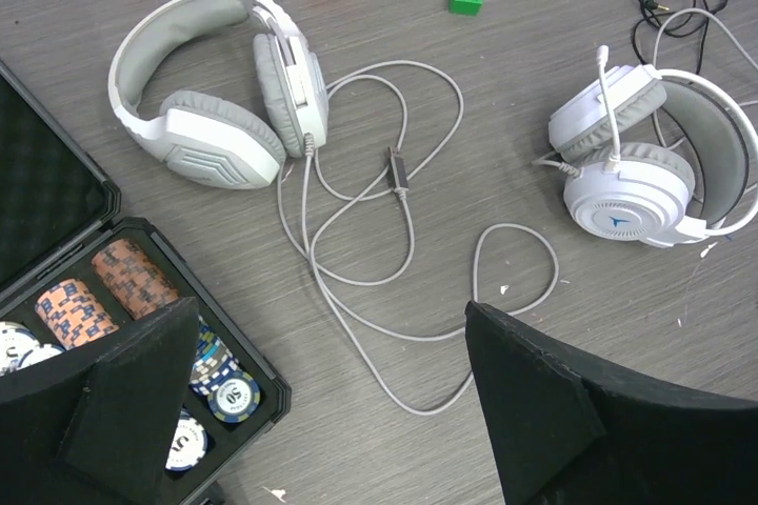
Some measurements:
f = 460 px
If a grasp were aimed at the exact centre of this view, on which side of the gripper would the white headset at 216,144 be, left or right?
left
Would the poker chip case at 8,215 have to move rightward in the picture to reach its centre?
yes
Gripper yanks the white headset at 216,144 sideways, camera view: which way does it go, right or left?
right
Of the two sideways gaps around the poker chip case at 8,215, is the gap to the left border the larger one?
no
